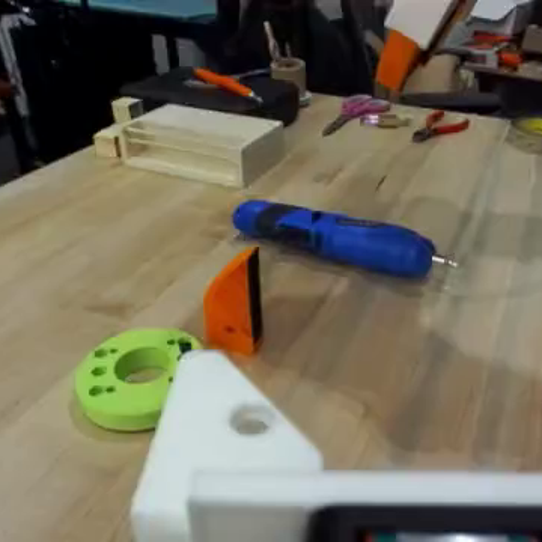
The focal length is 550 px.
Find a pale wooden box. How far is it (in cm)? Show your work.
Pixel: (196, 143)
Opposite edges: (119, 133), (278, 157)
Span in pixels = sqrt((278 - 119)^2 + (157 - 133)^2) = 161 px
Actual span: about 21.2 cm
Depth = focal length * actual span / span in pixels = 550 * 21.2 / 161 = 72.4 cm
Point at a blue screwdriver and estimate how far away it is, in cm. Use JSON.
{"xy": [336, 240], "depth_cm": 51.0}
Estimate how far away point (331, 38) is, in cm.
155.4
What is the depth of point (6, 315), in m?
0.46
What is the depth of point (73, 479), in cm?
32.6
